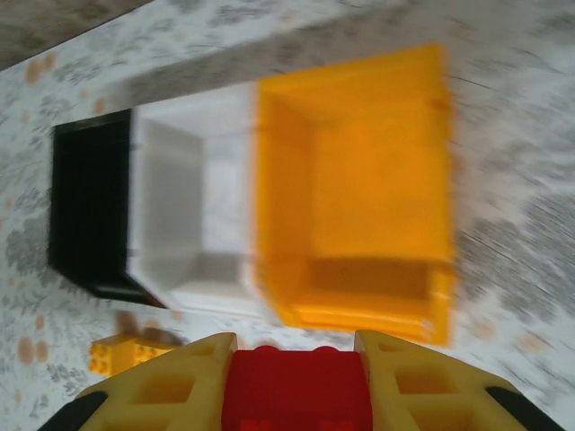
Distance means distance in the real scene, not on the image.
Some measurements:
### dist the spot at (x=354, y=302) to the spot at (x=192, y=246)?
0.169 m

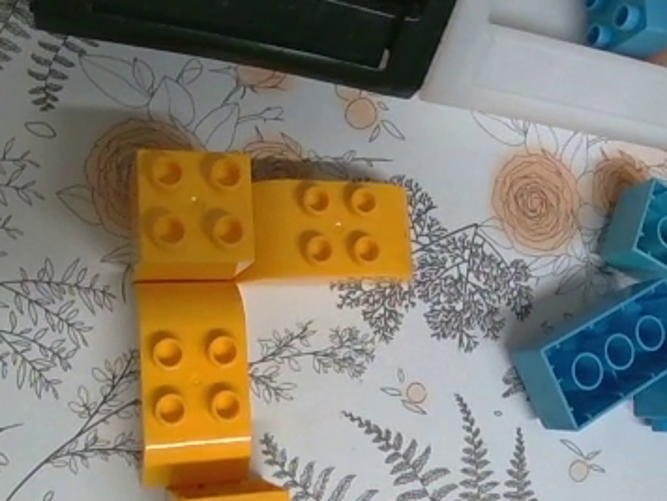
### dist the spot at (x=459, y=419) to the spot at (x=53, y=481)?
0.138 m

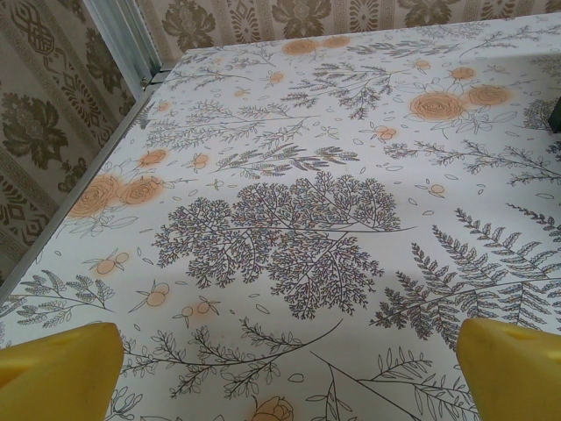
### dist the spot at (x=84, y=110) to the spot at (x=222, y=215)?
0.259 m

